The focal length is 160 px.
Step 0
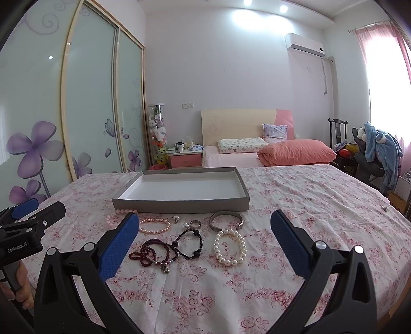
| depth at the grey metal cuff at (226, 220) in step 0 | 0.3 m |
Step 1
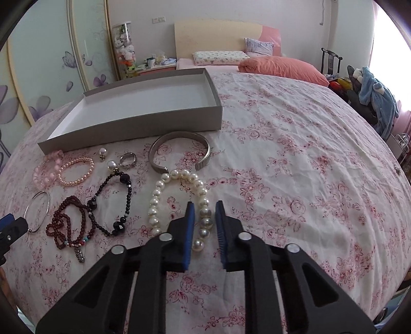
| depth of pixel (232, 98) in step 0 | 2.3 m |
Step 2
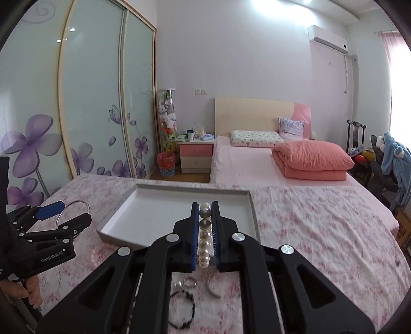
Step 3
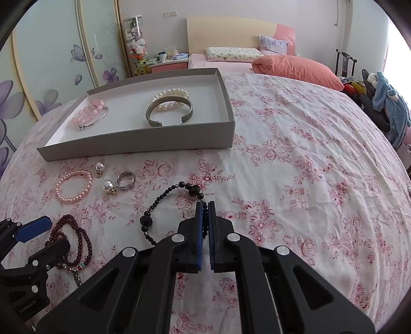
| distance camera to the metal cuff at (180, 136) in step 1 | 0.2 m |
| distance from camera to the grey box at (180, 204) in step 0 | 0.3 m |
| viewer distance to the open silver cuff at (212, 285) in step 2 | 0.2 m |
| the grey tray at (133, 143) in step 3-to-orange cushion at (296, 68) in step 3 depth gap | 0.7 m |
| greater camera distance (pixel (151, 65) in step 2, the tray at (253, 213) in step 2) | pixel (151, 65) in step 2 |
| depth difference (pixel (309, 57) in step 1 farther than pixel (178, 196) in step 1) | 1.6 m |
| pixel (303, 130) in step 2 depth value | 2.0 m |
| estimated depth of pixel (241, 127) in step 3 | 0.2 m |
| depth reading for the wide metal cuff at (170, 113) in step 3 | 0.2 m |
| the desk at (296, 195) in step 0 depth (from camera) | 0.4 m |
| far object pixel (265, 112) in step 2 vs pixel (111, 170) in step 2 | pixel (265, 112) in step 2 |
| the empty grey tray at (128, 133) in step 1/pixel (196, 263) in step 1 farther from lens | the empty grey tray at (128, 133) in step 1 |
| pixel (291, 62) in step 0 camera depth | 2.0 m |
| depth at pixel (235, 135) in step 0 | 2.3 m |
